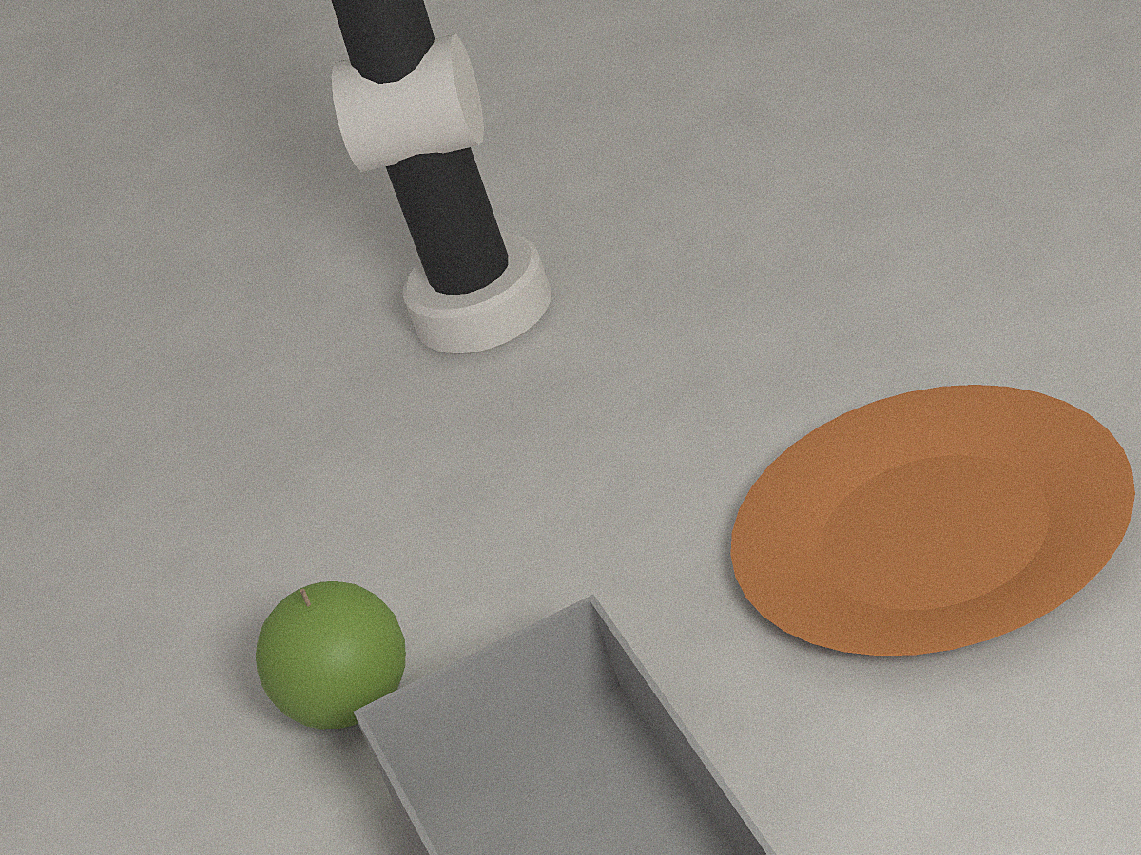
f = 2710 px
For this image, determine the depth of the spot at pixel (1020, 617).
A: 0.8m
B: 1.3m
B
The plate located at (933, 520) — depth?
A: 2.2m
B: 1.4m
B
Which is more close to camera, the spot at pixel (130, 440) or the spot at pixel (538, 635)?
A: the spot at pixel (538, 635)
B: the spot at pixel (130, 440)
A
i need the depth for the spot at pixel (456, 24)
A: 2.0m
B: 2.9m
A
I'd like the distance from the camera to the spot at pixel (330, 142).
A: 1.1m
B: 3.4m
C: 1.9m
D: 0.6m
C
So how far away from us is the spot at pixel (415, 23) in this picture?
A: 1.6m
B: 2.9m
A
